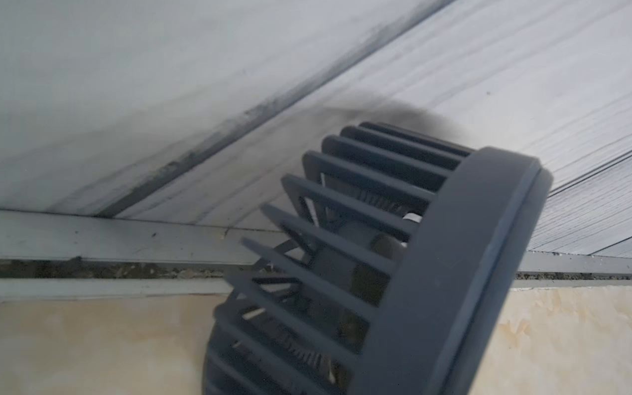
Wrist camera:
> Which is the closer of the two, the surface at (53, 347) or the surface at (579, 243)?
surface at (53, 347)
> Which is the closer of the two, the surface at (142, 185) or the surface at (33, 158)?
surface at (33, 158)
> Which is the closer of the two, the surface at (216, 63) or the surface at (50, 266)?
surface at (216, 63)
> Tell me the distance from the camera to the surface at (70, 368). Report lengths in cm. Number only.
13.9
> Any idea how far the surface at (216, 63) is from the surface at (70, 368)? Report lengths in cm. Number only.
12.3
